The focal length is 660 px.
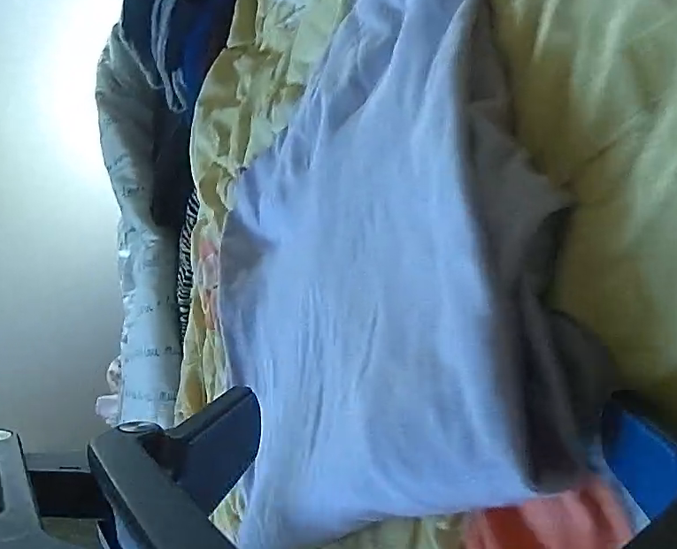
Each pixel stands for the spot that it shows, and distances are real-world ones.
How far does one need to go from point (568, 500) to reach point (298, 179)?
0.753 feet

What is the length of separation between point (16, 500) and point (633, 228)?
0.440ft

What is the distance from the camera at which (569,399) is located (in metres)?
0.148

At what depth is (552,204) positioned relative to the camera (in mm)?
159

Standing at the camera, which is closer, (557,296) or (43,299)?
(557,296)

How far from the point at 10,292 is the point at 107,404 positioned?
739 millimetres

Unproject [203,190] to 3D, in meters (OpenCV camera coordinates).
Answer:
(-0.115, -0.069, 0.546)

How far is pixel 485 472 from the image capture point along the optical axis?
16.0 cm

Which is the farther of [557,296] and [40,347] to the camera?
[40,347]

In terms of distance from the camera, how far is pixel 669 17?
0.431ft

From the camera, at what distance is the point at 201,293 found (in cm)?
67.8

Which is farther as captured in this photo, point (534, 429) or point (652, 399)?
point (534, 429)

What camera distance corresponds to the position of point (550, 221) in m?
0.163

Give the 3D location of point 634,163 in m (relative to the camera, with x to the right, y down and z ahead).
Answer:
(0.069, -0.026, 0.143)

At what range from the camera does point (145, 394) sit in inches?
38.63

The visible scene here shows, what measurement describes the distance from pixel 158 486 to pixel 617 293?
11.2 cm

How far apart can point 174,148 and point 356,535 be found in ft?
2.406

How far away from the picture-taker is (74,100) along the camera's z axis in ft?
6.103

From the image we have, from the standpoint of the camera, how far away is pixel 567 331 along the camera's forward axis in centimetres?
15.5

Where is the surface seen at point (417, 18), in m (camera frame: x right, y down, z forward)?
(0.027, -0.093, 0.226)

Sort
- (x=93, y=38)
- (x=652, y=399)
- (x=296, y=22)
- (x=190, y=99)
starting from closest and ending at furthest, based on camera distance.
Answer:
(x=652, y=399), (x=296, y=22), (x=190, y=99), (x=93, y=38)

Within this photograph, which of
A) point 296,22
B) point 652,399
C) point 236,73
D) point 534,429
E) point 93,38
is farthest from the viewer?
point 93,38
